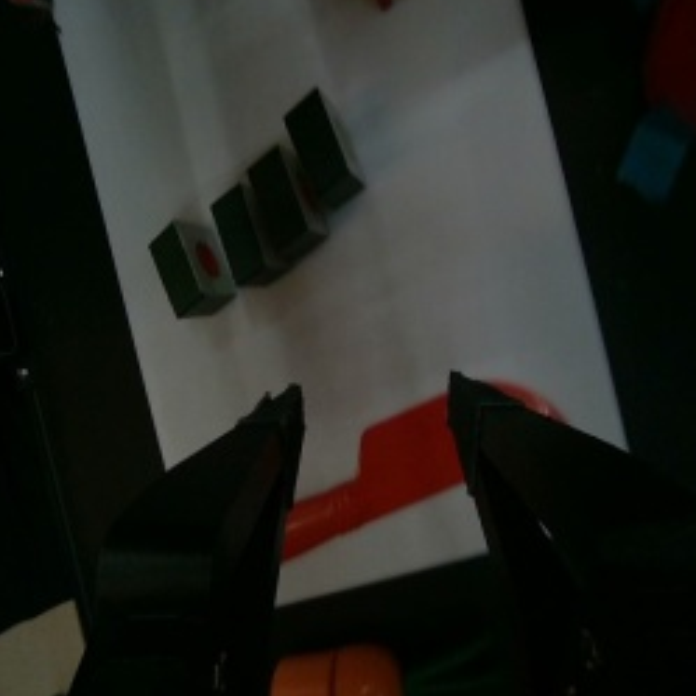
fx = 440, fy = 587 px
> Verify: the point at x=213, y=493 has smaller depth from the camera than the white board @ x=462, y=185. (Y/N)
Y
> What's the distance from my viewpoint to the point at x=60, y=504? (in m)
0.305 m
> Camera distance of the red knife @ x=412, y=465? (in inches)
9.8 in
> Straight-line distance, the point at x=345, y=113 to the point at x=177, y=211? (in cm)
11.5 cm
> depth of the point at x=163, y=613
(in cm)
7.0 cm
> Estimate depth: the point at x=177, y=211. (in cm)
27.6 cm
